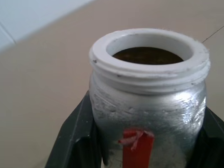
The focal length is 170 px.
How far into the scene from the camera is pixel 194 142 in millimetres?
62

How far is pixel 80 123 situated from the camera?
2.51 inches

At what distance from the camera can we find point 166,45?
67mm

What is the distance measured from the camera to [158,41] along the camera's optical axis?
0.068 m

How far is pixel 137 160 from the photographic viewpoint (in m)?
0.062

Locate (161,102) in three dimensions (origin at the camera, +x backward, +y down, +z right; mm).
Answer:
(-53, 6, 16)

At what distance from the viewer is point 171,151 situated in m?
0.060

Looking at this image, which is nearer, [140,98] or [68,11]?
[140,98]

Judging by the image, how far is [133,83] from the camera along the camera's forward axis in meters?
0.051

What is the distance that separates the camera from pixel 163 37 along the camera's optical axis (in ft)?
0.219

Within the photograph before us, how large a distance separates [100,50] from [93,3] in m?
0.492

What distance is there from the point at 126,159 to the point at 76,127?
22mm

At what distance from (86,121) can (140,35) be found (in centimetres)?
4.1

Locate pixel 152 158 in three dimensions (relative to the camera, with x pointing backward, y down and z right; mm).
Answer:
(-61, 27, 15)

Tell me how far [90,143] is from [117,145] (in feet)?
0.033

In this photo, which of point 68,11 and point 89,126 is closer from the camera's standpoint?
point 89,126
